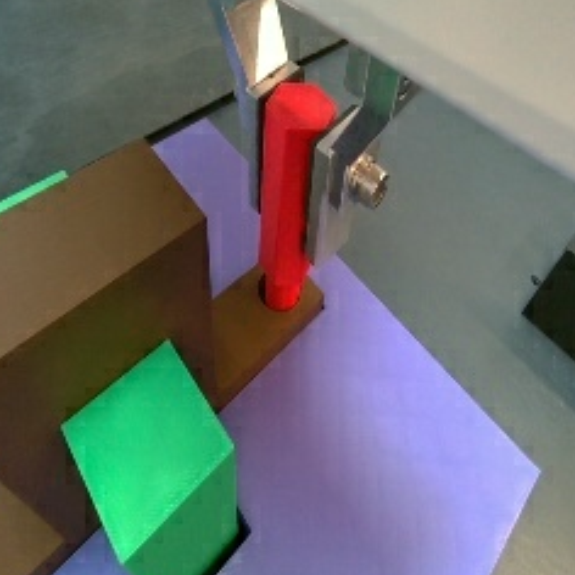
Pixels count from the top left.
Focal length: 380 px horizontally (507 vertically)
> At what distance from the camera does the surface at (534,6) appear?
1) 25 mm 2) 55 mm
2) 55 mm
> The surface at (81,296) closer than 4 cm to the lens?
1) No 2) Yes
1) No
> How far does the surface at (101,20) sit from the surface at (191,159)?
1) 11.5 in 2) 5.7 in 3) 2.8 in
2) 5.7 in
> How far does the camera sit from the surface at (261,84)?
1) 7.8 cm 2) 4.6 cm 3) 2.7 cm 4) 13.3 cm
4) 13.3 cm
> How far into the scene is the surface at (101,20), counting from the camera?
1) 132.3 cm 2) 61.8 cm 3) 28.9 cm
3) 28.9 cm
